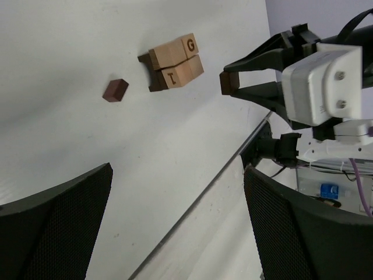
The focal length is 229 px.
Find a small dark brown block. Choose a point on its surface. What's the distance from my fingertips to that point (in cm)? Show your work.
Where the fingertips would meet: pixel (176, 168), depth ≈ 14.9 cm
Small dark brown block: pixel (115, 90), depth ≈ 30.4 cm
Ahead = object depth − fingertip depth = 30.4 − 14.9 = 15.5 cm
Right of the fingertips ≈ -8.8 cm
Down from the fingertips ≈ -8.6 cm
Total distance = √(ahead² + right² + down²) = √(15.5² + (-8.8)² + (-8.6)²) = 19.8 cm
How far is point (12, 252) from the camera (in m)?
0.066
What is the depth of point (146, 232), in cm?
40.0
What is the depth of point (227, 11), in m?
0.537
